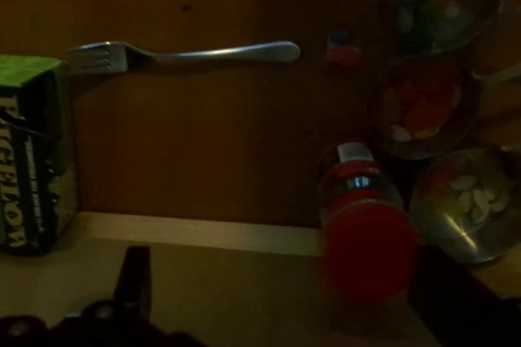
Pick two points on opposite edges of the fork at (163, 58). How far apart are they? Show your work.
Real size ≈ 17.9 cm
Opposite edges: (66, 58), (299, 58)
Size in the image = 299 - 66 = 233 px
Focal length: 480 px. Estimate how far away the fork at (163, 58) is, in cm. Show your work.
Depth = focal length × real size / size in the image = 480 × 17.9 / 233 = 36.9 cm
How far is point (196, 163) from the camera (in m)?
0.407
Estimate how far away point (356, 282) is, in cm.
26.2
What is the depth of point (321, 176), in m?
0.341
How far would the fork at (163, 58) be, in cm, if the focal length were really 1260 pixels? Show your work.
Depth = focal length × real size / size in the image = 1260 × 17.9 / 233 = 96.8 cm
